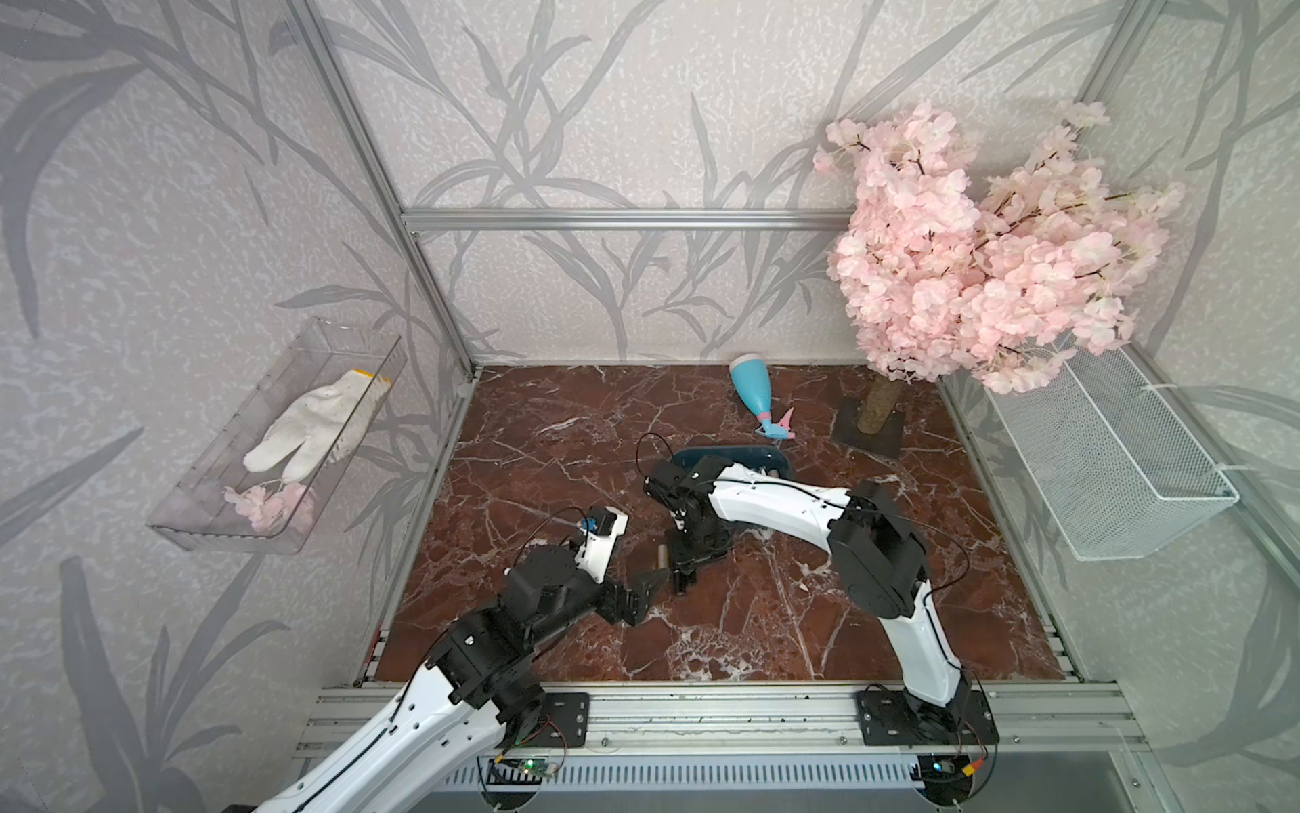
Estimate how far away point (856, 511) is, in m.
0.565
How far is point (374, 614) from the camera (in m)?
0.902
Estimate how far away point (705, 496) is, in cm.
64.9
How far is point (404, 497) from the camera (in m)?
1.015
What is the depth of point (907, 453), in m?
1.067
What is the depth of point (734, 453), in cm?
106.3
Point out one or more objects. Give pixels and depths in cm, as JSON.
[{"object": "aluminium front rail", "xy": [748, 721], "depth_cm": 76.2}]
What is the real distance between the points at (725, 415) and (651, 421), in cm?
16.8
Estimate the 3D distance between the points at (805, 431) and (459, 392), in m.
0.836
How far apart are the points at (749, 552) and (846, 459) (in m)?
0.305
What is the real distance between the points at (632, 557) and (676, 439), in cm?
28.1
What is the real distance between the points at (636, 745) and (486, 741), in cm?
23.1
